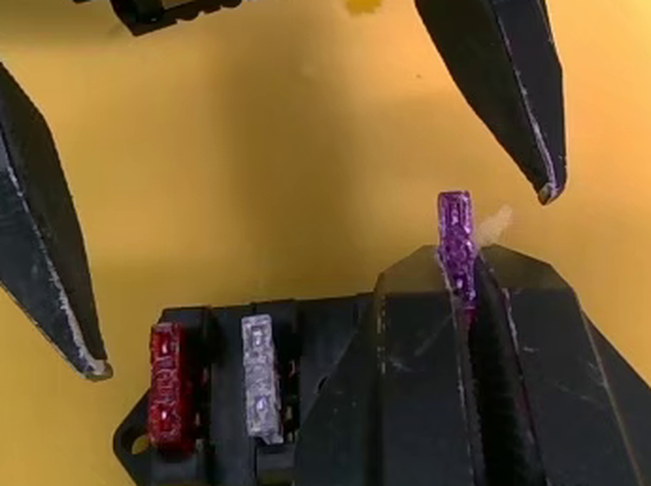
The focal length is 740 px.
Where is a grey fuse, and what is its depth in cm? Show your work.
Pixel: (265, 419)
Endpoints: (257, 315), (265, 439)
Size in the image = sqrt((265 - 257)^2 + (439 - 315)^2) = 124 px
Real size ≈ 2.2 cm
Distance = focal length * real size / size in the image = 740 * 2.2 / 124 = 13.1 cm
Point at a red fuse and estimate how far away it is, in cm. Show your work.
Pixel: (172, 434)
Endpoints: (170, 323), (170, 451)
Size in the image = 451 - 323 = 128 px
Real size ≈ 2.2 cm
Distance = focal length * real size / size in the image = 740 * 2.2 / 128 = 12.7 cm
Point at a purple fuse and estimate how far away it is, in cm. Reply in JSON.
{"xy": [457, 251], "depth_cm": 9.4}
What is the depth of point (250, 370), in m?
0.13
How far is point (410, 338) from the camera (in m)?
0.07
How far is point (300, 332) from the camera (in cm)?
14.1
